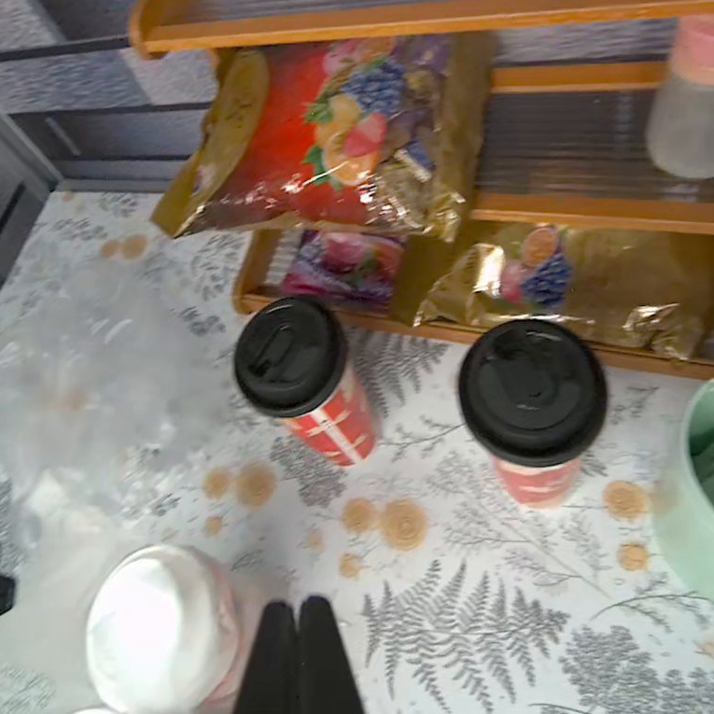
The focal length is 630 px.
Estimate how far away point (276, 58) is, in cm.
56.4
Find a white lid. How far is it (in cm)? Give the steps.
Position in the image: (159, 637)
Edge pixels: (87, 630), (234, 630)
Span in the image = 234 - 87 = 147 px
True span ≈ 9.3 cm
Distance from the camera = focal length × true span / span in the image = 630 × 9.3 / 147 = 39.9 cm
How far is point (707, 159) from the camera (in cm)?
42.4
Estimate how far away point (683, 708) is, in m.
0.42
